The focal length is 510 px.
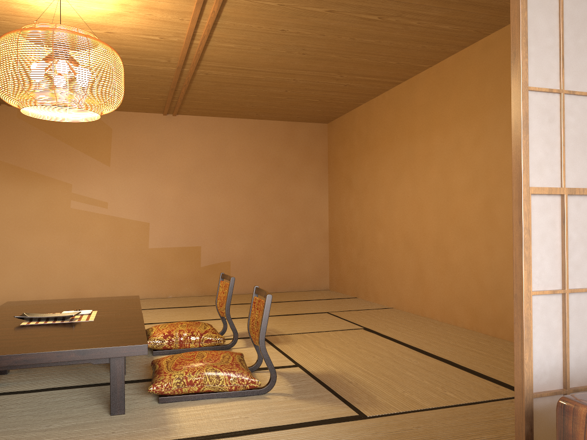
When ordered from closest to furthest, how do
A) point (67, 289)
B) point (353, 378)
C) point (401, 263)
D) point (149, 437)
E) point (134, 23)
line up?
1. point (149, 437)
2. point (353, 378)
3. point (134, 23)
4. point (401, 263)
5. point (67, 289)

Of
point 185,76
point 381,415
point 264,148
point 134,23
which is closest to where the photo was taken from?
point 381,415

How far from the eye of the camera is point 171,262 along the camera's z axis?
6.93 m

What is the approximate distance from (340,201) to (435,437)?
5.19m

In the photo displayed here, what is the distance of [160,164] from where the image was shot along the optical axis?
6.89 metres

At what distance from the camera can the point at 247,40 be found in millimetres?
4281

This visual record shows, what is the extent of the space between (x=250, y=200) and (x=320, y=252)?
1319 mm

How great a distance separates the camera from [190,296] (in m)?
7.00

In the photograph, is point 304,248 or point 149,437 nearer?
point 149,437

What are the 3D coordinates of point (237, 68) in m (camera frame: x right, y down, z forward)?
(-0.55, -1.60, 5.01)

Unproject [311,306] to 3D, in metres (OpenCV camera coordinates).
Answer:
(0.21, 0.90, 5.96)

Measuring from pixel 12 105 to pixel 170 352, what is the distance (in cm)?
198

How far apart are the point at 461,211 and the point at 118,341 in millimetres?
3253

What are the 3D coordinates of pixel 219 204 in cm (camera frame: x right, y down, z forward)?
(-104, -36, 713)

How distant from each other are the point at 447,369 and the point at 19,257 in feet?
17.8

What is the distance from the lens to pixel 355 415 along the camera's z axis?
2.45 meters

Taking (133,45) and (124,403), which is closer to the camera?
(124,403)

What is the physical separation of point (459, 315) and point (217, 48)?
3227mm

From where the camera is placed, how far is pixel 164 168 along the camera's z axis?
6.90 m

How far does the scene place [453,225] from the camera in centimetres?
470

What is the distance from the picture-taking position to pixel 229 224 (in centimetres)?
717

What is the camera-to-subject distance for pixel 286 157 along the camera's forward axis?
7.44 meters

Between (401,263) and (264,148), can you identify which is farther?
(264,148)
